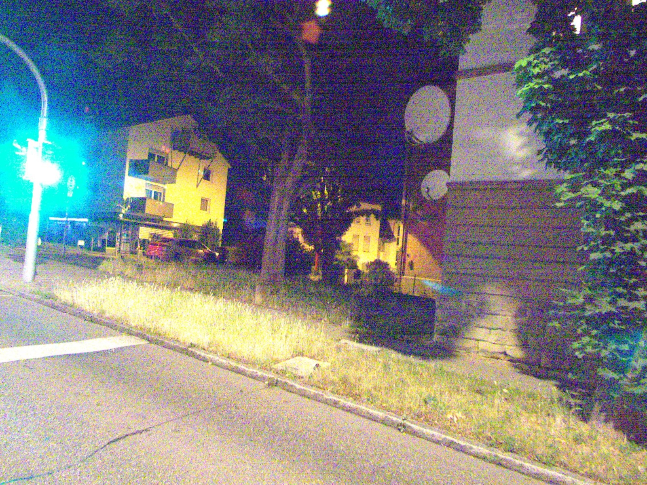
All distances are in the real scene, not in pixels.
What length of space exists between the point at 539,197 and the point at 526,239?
69 cm

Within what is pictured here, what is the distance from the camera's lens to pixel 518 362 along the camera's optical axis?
677 centimetres

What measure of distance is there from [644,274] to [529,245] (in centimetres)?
285

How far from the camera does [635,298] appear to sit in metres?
3.87

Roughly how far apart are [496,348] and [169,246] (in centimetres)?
1822

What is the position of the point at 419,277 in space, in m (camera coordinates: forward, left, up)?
(21.33, -5.07, -1.78)

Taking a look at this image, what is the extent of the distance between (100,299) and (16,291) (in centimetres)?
219

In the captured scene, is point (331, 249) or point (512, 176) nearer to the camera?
point (512, 176)

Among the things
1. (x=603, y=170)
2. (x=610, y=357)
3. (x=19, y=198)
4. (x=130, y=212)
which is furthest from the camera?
(x=19, y=198)

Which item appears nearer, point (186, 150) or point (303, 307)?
point (303, 307)

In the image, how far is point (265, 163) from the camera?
23392mm

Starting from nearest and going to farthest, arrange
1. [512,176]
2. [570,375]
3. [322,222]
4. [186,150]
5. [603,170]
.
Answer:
[603,170] < [570,375] < [512,176] < [322,222] < [186,150]

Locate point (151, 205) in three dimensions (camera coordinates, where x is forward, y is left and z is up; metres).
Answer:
(29.00, 12.78, 2.61)

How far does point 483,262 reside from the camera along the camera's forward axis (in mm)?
7149

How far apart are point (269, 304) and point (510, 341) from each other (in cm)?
540

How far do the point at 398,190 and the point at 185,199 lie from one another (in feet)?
89.4

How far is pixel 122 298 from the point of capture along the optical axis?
278 inches

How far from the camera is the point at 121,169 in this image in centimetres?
2884

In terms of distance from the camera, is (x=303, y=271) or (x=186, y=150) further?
(x=186, y=150)

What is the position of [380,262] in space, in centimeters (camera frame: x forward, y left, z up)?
(4060, -568, -194)

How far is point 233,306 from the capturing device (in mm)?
7741

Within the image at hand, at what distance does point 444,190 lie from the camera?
8.22 m

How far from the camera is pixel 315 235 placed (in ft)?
72.2
